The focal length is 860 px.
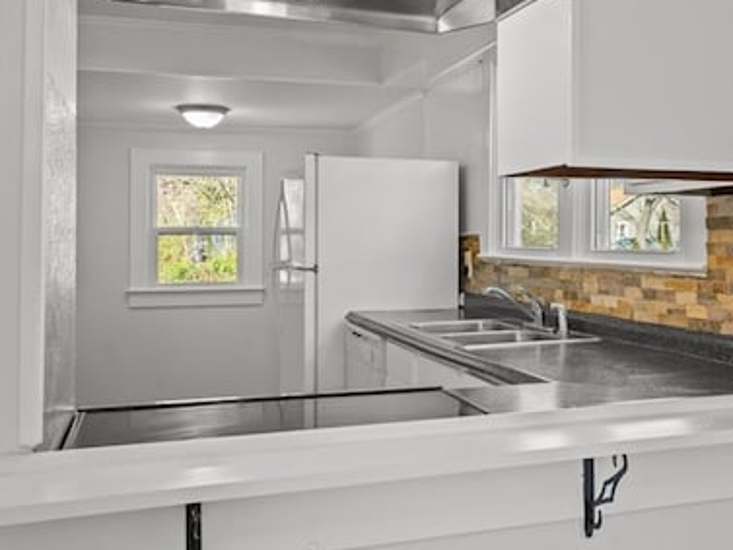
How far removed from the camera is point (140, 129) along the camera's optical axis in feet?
19.5

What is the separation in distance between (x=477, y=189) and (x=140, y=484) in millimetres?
3010

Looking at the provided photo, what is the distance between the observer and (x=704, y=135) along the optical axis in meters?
1.47

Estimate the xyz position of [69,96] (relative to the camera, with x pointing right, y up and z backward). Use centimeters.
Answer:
(-52, 32, -159)

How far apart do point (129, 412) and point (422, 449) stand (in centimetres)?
62

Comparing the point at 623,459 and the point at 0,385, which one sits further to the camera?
the point at 623,459

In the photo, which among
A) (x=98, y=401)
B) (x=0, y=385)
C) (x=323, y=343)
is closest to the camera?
(x=0, y=385)

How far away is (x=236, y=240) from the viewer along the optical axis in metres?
6.12

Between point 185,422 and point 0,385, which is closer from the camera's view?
point 0,385

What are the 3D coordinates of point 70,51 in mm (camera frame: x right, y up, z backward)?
(-526, 403, -1607)

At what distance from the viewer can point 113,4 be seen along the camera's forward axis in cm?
372

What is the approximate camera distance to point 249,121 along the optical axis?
18.9 ft

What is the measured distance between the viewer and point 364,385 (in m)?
3.63

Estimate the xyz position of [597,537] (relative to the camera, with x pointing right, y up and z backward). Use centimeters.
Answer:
(41, -46, -150)

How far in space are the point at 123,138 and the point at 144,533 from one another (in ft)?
16.4

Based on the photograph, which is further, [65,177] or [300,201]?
[300,201]

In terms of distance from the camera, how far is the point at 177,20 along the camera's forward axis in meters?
3.91

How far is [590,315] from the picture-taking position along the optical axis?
295 centimetres

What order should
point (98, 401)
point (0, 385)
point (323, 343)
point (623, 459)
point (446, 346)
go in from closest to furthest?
1. point (0, 385)
2. point (623, 459)
3. point (446, 346)
4. point (323, 343)
5. point (98, 401)

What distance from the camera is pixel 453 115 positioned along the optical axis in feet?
13.9

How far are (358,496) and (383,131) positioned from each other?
4.33m

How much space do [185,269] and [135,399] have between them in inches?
37.0

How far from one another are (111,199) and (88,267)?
470 millimetres
